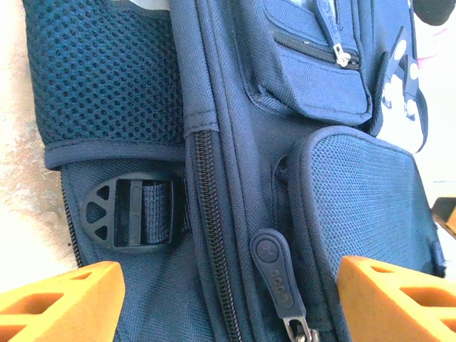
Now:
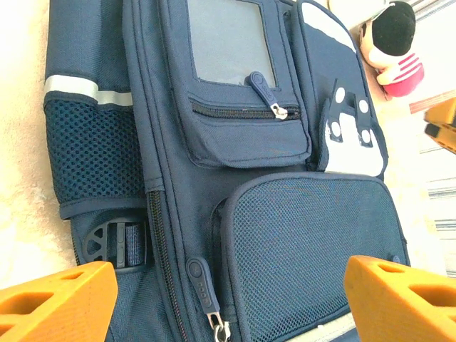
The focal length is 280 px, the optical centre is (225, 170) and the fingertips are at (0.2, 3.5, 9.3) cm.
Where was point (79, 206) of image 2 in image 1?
[74, 150]
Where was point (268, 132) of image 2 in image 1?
[331, 79]
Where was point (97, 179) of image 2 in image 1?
[104, 113]
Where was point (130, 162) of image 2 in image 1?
[153, 92]
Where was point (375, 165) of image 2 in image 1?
[414, 142]
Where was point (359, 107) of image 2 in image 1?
[409, 72]
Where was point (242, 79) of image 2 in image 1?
[305, 1]
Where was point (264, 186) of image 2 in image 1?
[335, 139]
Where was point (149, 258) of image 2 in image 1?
[177, 234]
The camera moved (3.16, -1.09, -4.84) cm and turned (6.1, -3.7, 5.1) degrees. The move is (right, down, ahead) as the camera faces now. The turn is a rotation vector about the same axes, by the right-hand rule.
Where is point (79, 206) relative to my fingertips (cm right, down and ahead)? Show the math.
In image 1: (74, 150)
Lens distortion: small
Corrected for the turn = (74, 150) rotated by (-6.1, 3.7, -5.1) degrees = (97, 192)
Shift in x = 97 - 79 = 18 px
Pixels from centre = 97 - 225 = -128 px
Depth = (focal length * move right - pixels from centre * move ahead) / shift = (280 * 3.16 - (-128) * (-4.84)) / 18 = (884.8 - 619.52) / 18 = 265.28 / 18 = 14.7 cm
Right of the camera = (x - centre x) * depth / focal length = (79 - 225) * 14.7 / 280 = -7.7 cm
Down from the camera = (y - centre y) * depth / focal length = (206 - 170) * 14.7 / 280 = 1.9 cm
Offset = (right, down, depth) - fingertips = (-7.7, 1.9, 14.7) - (0.2, 3.5, 9.3) = (-7.9, -1.6, 5.4) cm
Is that point where the fingertips would close? no
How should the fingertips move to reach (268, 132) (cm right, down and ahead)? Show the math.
In image 1: (331, 79)
Lens distortion: small
Corrected for the turn = (331, 79) rotated by (-6.1, 3.7, -5.1) degrees = (341, 99)
Shift in x = 341 - 268 = 73 px
Pixels from centre = 341 - 225 = 116 px
Depth = (focal length * move right - pixels from centre * move ahead) / shift = (280 * 3.16 - 116 * (-4.84)) / 73 = (884.8 - (-561.44)) / 73 = 1446.24 / 73 = 19.8 cm
Right of the camera = (x - centre x) * depth / focal length = (268 - 225) * 19.8 / 280 = 3.0 cm
Down from the camera = (y - centre y) * depth / focal length = (132 - 170) * 19.8 / 280 = -2.7 cm
Offset = (right, down, depth) - fingertips = (3.0, -2.7, 19.8) - (0.2, 3.5, 9.3) = (2.8, -6.2, 10.5) cm
Is that point where the fingertips would close? no
